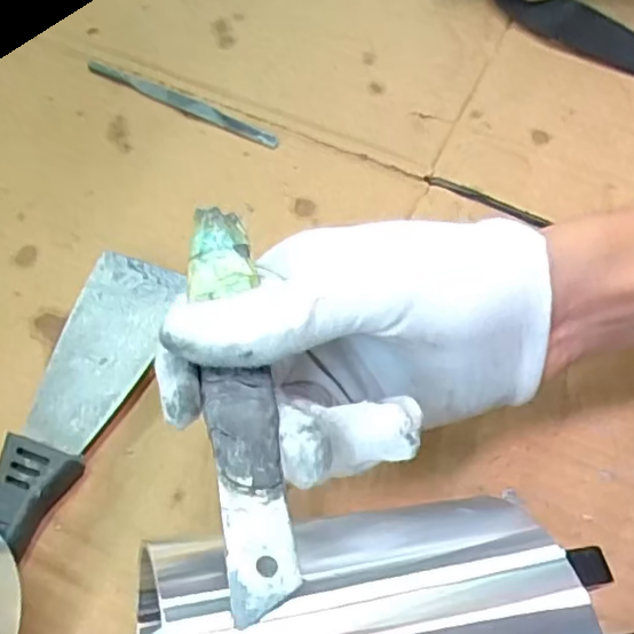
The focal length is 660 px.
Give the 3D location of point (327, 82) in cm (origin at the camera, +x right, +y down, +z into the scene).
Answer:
(0.6, -13.2, 37.6)

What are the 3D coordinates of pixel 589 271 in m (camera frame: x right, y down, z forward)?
(0.092, -0.015, 0.224)

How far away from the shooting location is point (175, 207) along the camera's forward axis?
32.7 cm

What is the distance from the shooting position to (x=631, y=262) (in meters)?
0.234

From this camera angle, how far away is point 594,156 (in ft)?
1.170

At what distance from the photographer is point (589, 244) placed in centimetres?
23.2

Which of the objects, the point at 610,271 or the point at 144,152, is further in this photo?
the point at 144,152

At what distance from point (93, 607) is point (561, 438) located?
0.647 ft

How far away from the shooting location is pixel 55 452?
26.1cm

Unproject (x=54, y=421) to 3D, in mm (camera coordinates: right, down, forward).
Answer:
(-107, 43, 271)

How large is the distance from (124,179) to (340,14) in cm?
17.4

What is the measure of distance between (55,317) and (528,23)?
325 millimetres

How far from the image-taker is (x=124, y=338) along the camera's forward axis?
0.950 ft

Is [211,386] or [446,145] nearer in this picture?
[211,386]

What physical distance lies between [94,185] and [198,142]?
0.195 ft

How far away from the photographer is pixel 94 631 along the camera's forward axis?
0.242m

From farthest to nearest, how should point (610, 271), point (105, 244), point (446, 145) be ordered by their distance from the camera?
1. point (446, 145)
2. point (105, 244)
3. point (610, 271)

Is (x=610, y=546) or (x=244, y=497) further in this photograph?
(x=610, y=546)

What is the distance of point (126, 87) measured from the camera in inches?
14.72

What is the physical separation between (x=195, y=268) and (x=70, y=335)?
0.332 feet

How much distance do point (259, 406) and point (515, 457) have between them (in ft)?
0.449

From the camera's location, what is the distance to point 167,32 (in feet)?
1.315

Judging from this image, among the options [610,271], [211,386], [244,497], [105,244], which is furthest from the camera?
[105,244]
